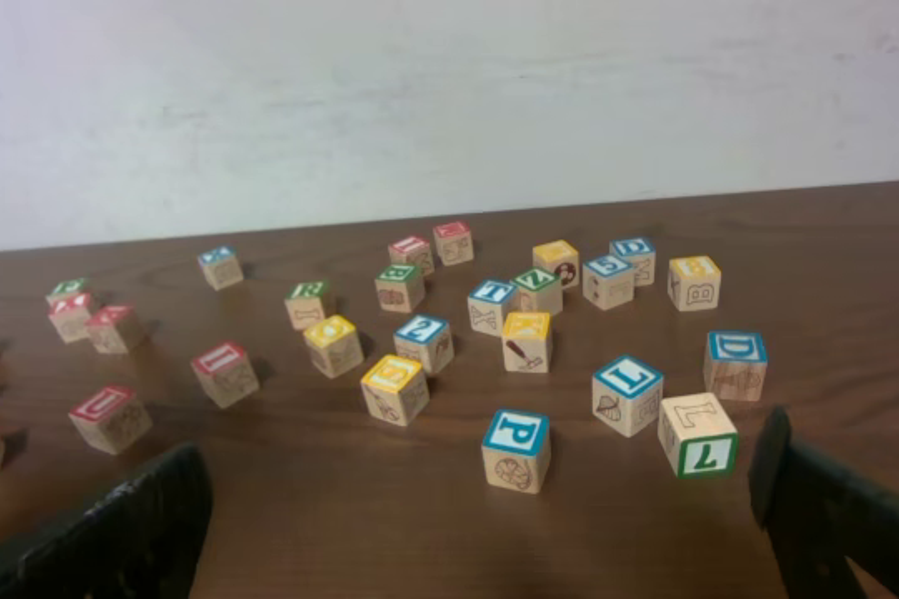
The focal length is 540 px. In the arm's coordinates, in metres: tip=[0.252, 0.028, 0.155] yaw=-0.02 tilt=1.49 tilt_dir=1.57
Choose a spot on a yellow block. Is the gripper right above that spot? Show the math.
Yellow block: pixel (333, 326)
Going straight down, the gripper lands: below the image
Offset right in the image ≈ -0.126 m
Offset up in the image ≈ 0.268 m
Image right, in the arm's axes = (cos(yaw), sin(yaw)) = (cos(-0.02), sin(-0.02)) = (1.000, -0.020)
Image up, in the arm's axes = (-sin(yaw), cos(yaw)) = (0.020, 1.000)
Move = offset right × image right + offset up × image up = -0.126 × (1.000, -0.020) + 0.268 × (0.020, 1.000) = (-0.121, 0.271) m
Goal = tip + move = (0.252, 0.028) + (-0.121, 0.271) = (0.131, 0.299) m
Length of the move = √((-0.121)² + 0.271²) = 0.297 m
Lined up (within 0.02 m)? 0.297 ≥ 0.02, so no
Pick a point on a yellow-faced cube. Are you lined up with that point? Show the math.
Yellow-faced cube: pixel (395, 381)
Going straight down, the gripper lands: below the image
Offset right in the image ≈ -0.072 m
Offset up in the image ≈ 0.202 m
Image right, in the arm's axes = (cos(yaw), sin(yaw)) = (cos(-0.02), sin(-0.02)) = (1.000, -0.020)
Image up, in the arm's axes = (-sin(yaw), cos(yaw)) = (0.020, 1.000)
Move = offset right × image right + offset up × image up = -0.072 × (1.000, -0.020) + 0.202 × (0.020, 1.000) = (-0.068, 0.203) m
Goal = tip + move = (0.252, 0.028) + (-0.068, 0.203) = (0.184, 0.231) m
Length of the move = √((-0.068)² + 0.203²) = 0.214 m
Lined up (within 0.02 m)? 0.214 ≥ 0.02, so no
